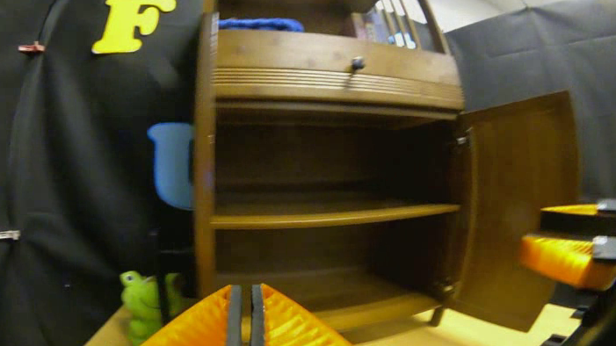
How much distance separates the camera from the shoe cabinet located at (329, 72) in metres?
Estimated at 0.492 meters.

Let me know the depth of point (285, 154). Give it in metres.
Estimated at 0.778 meters.

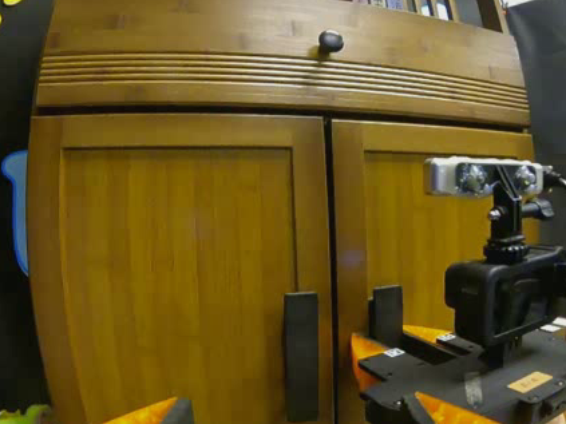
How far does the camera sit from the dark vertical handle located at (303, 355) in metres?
I'd say 0.373 meters.

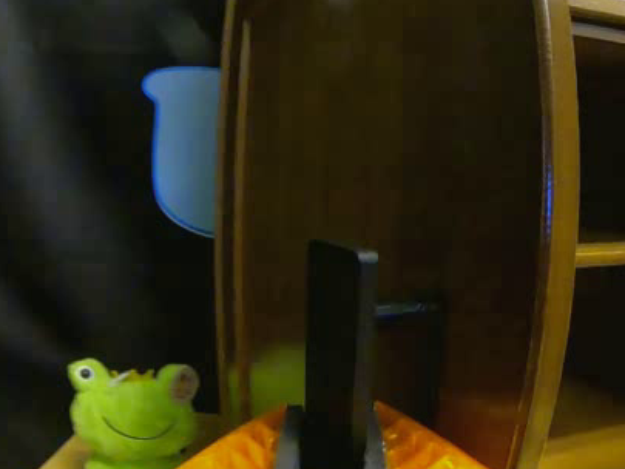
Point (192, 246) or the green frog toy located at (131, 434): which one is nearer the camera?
The green frog toy located at (131, 434), it seems.

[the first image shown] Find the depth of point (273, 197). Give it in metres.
About 0.681 meters.

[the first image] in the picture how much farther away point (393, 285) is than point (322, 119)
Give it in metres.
I'd say 0.161 meters.

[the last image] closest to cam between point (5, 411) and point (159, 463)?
Point (159, 463), by the look of it.

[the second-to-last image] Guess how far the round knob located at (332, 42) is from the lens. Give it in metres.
The camera is 0.400 meters from the round knob located at (332, 42).

